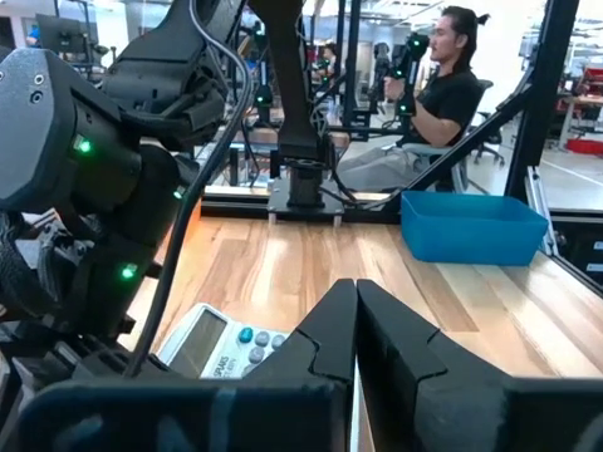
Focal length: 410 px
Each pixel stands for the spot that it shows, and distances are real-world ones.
[request] How far is the spot at pixel (449, 42) located from the spot at pixel (434, 322)?
[reply] approx. 174.6 centimetres
[request] What's the spatial distance between the spot at pixel (285, 229) and the spot at pixel (298, 249)?
[reply] approx. 8.0 centimetres
[request] Who's closer to the camera, the spot at pixel (162, 79) or the spot at pixel (434, 322)?
[reply] the spot at pixel (162, 79)
[request] Tell me the distance between the camera and the spot at pixel (538, 79).
[reply] approx. 60.5 centimetres
[request] What's the depth of the spot at pixel (298, 249) in this frame?
[reply] approx. 58.4 centimetres
[request] depth of the spot at pixel (449, 42)
[reply] approx. 179.9 centimetres
